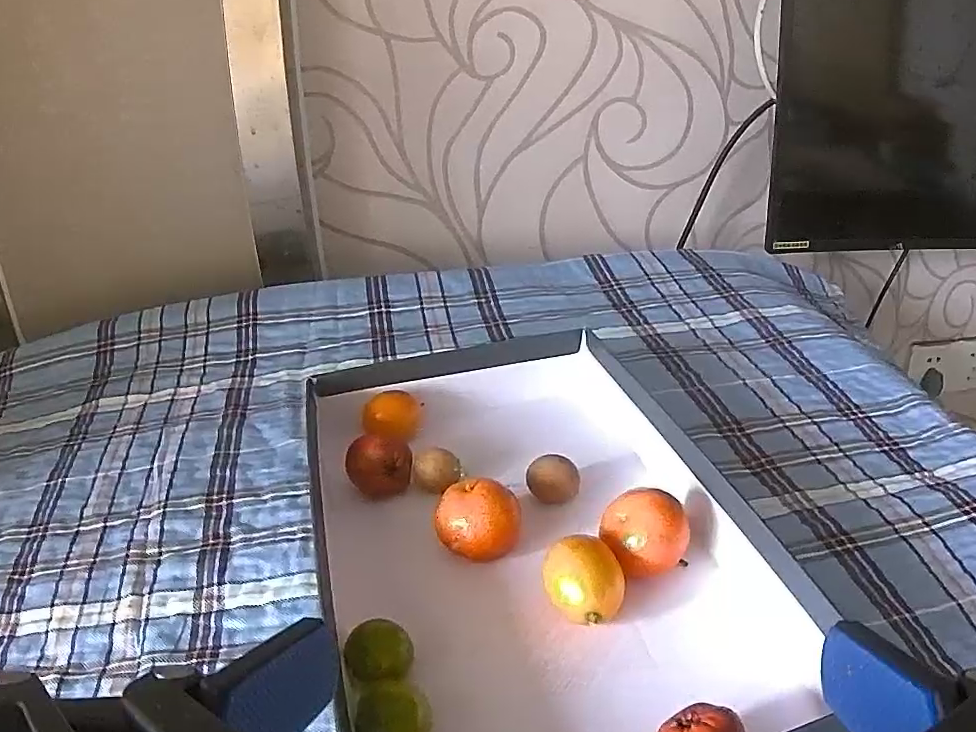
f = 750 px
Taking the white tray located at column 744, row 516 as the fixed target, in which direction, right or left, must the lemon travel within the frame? right
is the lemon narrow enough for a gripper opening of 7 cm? yep
